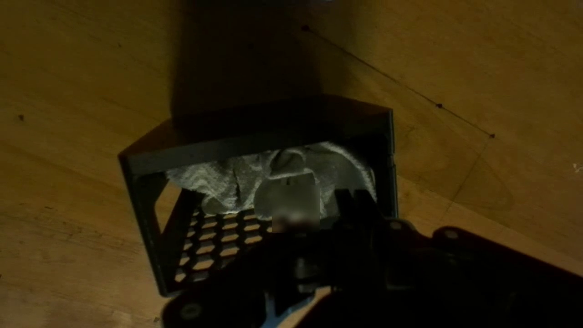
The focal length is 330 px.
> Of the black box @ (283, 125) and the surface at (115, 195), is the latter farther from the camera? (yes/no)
Yes.
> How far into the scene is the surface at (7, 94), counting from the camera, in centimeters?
About 25.5 cm.
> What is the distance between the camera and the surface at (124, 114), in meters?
About 0.272 m.
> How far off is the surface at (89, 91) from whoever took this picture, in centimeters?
About 26.4 cm.
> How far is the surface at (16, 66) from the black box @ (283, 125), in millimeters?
About 227 mm.
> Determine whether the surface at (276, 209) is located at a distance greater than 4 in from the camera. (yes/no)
Yes.
